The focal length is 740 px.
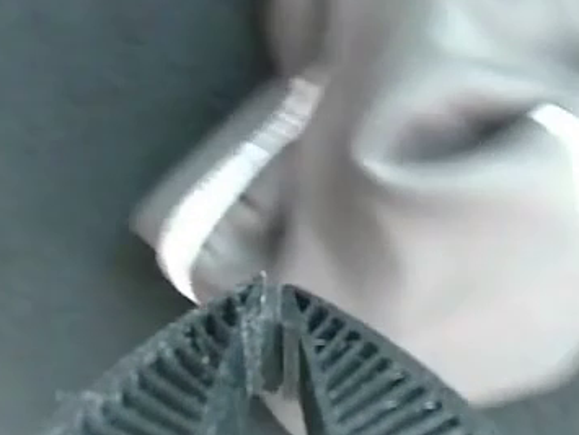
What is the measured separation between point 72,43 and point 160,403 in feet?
0.48

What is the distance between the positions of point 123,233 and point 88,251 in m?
0.01

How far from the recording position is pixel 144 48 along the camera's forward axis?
0.694ft

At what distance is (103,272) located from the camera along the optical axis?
21.4 centimetres

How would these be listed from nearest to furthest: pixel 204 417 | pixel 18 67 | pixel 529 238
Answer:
pixel 204 417
pixel 529 238
pixel 18 67

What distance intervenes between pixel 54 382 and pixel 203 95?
0.09m

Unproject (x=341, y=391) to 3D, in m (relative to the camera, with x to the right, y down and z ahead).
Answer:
(0.007, 0.022, 0.095)

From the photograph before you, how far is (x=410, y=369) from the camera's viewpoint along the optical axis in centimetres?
9.8

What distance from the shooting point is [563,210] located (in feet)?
0.49

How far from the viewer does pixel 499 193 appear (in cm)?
14.4

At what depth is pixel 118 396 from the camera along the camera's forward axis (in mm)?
92

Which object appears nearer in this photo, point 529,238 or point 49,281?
point 529,238

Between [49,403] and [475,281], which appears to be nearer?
[475,281]

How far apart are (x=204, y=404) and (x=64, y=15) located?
0.15m

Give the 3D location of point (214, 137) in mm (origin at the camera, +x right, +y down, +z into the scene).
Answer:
(-21, -22, 204)

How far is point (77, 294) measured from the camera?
0.21 meters

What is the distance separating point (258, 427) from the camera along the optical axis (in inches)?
8.49

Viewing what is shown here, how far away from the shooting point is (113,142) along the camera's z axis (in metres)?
0.21

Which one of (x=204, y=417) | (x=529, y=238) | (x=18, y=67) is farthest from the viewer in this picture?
(x=18, y=67)

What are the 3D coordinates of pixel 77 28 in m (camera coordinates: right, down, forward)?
(-0.061, -0.054, 0.211)

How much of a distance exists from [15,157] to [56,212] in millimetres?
20
